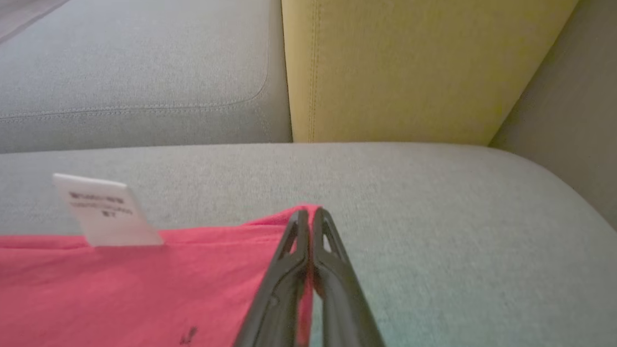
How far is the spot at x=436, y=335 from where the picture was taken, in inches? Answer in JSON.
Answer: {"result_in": 5.6}
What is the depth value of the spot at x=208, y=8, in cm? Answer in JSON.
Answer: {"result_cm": 58.8}
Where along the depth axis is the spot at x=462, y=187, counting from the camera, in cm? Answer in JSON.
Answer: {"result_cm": 24.0}
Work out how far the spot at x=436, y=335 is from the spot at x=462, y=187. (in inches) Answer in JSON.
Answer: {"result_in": 5.5}
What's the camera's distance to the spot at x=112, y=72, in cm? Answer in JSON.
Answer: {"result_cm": 39.9}
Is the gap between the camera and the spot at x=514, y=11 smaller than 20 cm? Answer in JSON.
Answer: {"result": false}
